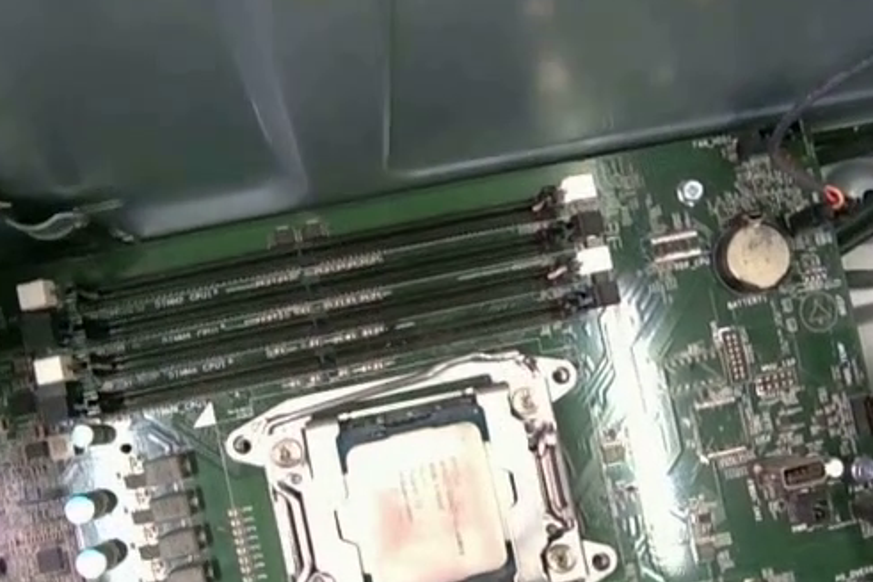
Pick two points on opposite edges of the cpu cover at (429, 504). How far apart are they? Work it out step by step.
True span ≈ 8.3 cm
Edges: (279, 539), (565, 474)
Span in the image = √((565 - 279)² + (539 - 474)²) = 293 px
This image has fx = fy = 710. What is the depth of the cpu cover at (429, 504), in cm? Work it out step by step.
Distance from the camera = focal length · true span / span in the image = 710 · 8.3 / 293 = 20.1 cm
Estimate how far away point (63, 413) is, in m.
0.180
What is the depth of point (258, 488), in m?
0.201
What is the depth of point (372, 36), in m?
0.126
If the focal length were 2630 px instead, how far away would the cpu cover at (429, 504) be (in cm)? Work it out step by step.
Distance from the camera = focal length · true span / span in the image = 2630 · 8.3 / 293 = 74.5 cm
